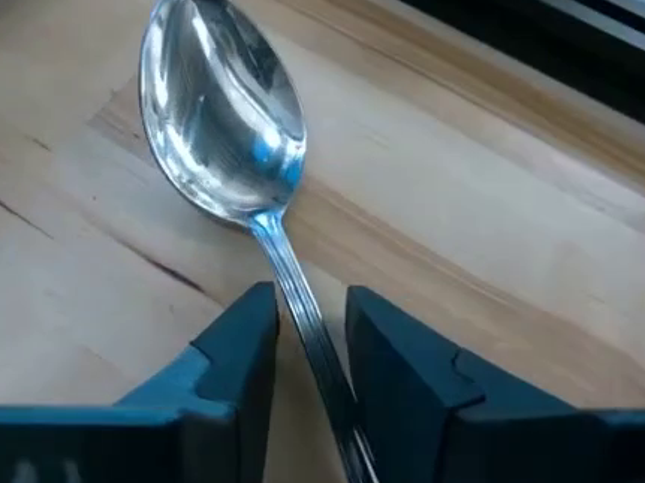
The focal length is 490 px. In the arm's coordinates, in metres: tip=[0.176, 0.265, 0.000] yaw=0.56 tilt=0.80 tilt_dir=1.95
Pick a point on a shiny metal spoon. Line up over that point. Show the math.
Shiny metal spoon: at (225, 126)
Spot straight below the gripper: (317, 310)
Offset right in the image ~ -0.023 m
Offset up in the image ~ 0.039 m
Image right, in the arm's axes = (cos(yaw), sin(yaw)) = (cos(0.56), sin(0.56)) = (0.847, 0.531)
Image up, in the arm's axes = (-sin(yaw), cos(yaw)) = (-0.531, 0.847)
Move = offset right * image right + offset up * image up = -0.023 * (0.847, 0.531) + 0.039 * (-0.531, 0.847) = (-0.040, 0.021) m
New position = tip + move = (0.176, 0.265) + (-0.040, 0.021) = (0.136, 0.286) m
Distance to move = sqrt((-0.040)**2 + 0.021**2) = 0.045 m
Lined up to begin with (within 0.02 m)? 0.045 >= 0.02, so no
